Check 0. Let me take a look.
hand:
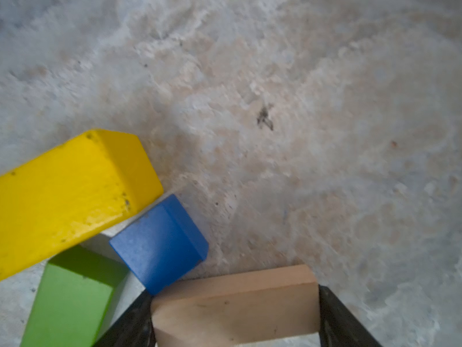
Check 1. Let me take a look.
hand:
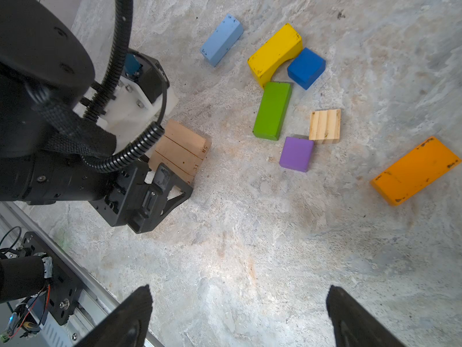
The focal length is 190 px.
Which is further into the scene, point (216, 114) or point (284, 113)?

point (216, 114)

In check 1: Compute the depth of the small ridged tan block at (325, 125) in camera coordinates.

about 202 millimetres

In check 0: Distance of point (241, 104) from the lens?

about 90 millimetres

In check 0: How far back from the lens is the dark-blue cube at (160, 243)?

about 80 millimetres

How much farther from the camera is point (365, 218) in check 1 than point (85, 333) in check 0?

98 millimetres

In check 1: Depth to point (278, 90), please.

about 230 millimetres

